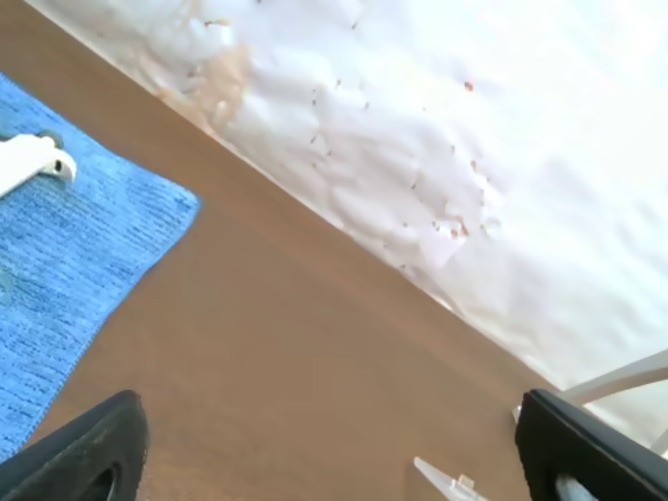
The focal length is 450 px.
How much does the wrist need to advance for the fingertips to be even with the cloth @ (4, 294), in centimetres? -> 13.2 centimetres.
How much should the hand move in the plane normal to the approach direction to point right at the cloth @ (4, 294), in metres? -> Left 0.188 metres / down 0.060 metres.
